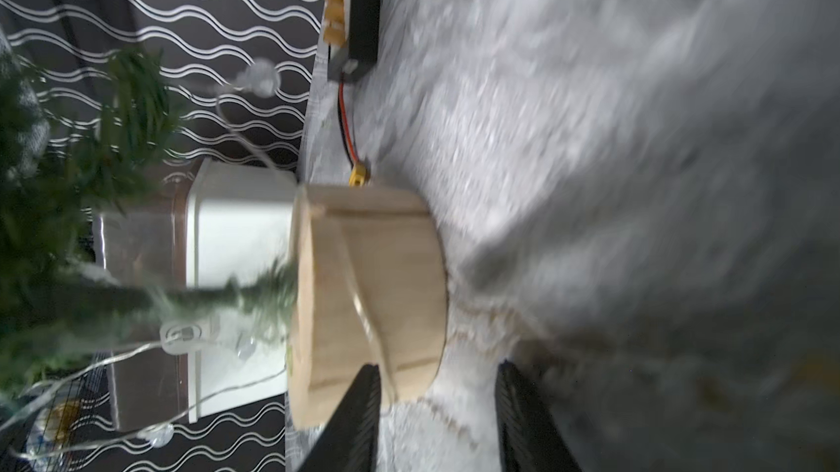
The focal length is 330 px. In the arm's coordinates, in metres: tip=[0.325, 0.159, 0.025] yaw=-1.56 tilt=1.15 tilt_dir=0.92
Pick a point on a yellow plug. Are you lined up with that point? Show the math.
Yellow plug: at (358, 176)
Where the gripper would land if it went straight down: (494, 374)
Gap right in the picture ≈ -0.130 m
Gap up in the picture ≈ 0.078 m
Picture right, in the arm's axes = (cos(yaw), sin(yaw)) = (cos(-1.56), sin(-1.56)) = (0.011, -1.000)
Picture up, in the arm's axes = (-sin(yaw), cos(yaw)) = (1.000, 0.011)
Move = gap right * picture right + gap up * picture up = -0.130 * (0.011, -1.000) + 0.078 * (1.000, 0.011) = (0.077, 0.131) m
New position = tip + move = (0.325, 0.159) + (0.077, 0.131) = (0.402, 0.290) m
Distance to move = sqrt(0.077^2 + 0.131^2) = 0.152 m
Lined up (within 0.02 m)? 0.152 >= 0.02, so no
